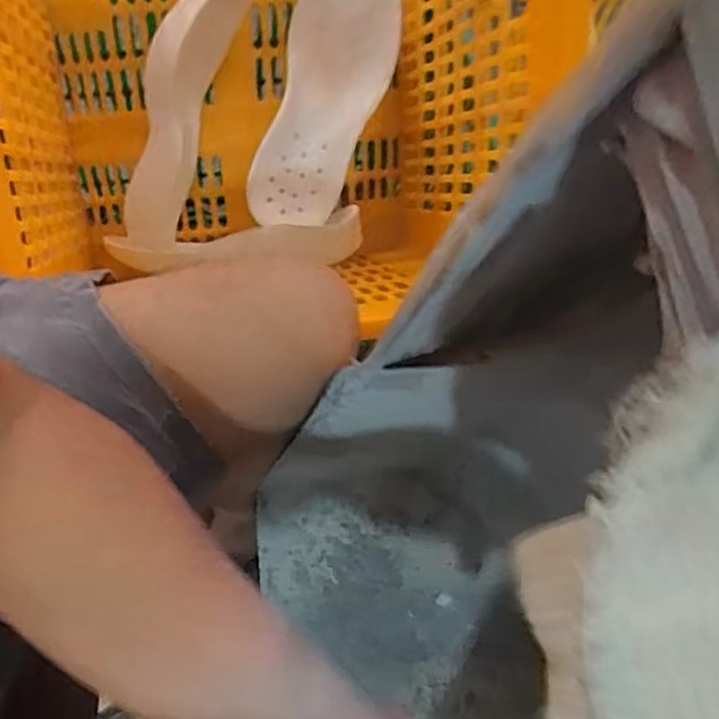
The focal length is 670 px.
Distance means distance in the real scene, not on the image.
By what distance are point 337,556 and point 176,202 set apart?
1.748 ft

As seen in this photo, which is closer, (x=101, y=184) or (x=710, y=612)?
(x=710, y=612)

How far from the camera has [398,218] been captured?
0.972 metres

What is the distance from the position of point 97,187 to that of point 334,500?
551 millimetres

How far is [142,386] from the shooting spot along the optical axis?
0.377 meters

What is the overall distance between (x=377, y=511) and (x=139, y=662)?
1.286ft

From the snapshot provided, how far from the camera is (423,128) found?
0.907 m

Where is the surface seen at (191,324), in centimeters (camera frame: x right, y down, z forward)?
(-10.0, -2.0, 39.3)

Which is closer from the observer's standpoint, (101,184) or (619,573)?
(619,573)

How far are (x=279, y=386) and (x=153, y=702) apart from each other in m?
0.205

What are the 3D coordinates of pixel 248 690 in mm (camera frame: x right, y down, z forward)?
(-44, 131, 249)

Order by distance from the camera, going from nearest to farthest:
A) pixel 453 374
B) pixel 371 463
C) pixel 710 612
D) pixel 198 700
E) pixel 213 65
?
pixel 710 612 → pixel 198 700 → pixel 453 374 → pixel 371 463 → pixel 213 65

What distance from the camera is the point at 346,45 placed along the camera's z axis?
91.3 centimetres

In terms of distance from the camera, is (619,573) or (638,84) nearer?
(619,573)

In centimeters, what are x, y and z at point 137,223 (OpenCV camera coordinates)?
(-29.4, -17.8, 88.9)

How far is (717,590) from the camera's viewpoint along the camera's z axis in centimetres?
13.5

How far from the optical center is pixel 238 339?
0.395 m

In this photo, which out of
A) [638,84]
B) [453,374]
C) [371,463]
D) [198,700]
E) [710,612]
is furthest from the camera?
[371,463]

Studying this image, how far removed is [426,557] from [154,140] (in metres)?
0.615

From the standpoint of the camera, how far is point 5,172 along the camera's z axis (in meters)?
0.549

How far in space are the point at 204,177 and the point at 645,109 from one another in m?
0.775

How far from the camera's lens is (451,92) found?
0.813 meters

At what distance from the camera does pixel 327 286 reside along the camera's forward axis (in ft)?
1.340
